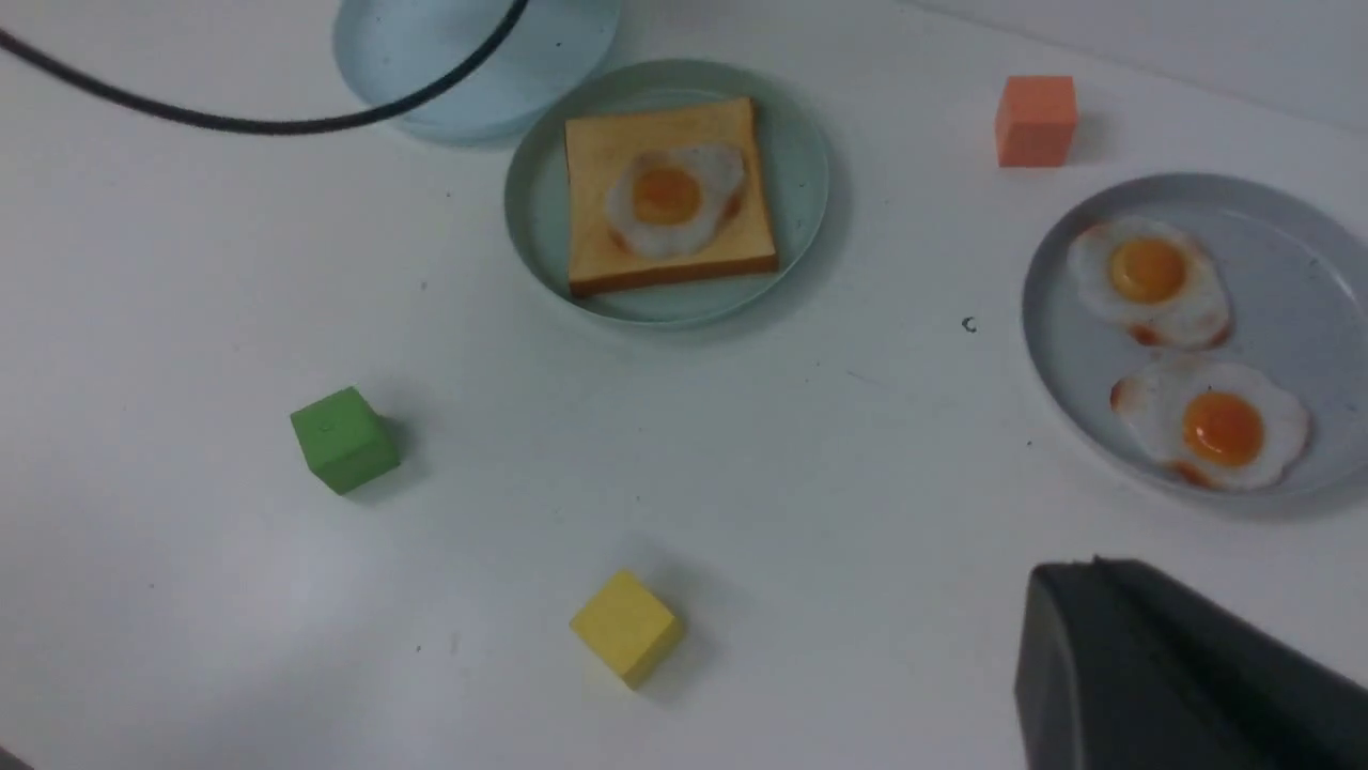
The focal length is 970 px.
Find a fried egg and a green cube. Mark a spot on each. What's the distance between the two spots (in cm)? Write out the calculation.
Fried egg: pixel (1141, 268), depth ≈ 51.5 cm
Green cube: pixel (339, 429), depth ≈ 48.5 cm
Difference in the image plane ≈ 42.2 cm
Depth difference = 51.5 − 48.5 = 3.0 cm
Straight-line distance = √(difference in the image plane² + depth difference²) = √(42.2² + 3.0²) = 42.3 cm
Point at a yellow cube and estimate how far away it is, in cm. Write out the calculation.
Pixel: (624, 624)
Edges: (595, 596), (661, 660)
Size in the image = √((661 − 595)² + (660 − 596)²) = 92 px
Real size ≈ 4.2 cm
Depth = focal length × real size / size in the image = 970 × 4.2 / 92 = 44.3 cm
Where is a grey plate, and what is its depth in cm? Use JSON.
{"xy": [1289, 258], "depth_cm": 51.9}
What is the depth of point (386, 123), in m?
0.618
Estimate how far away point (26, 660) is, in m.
0.481
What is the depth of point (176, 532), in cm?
50.5
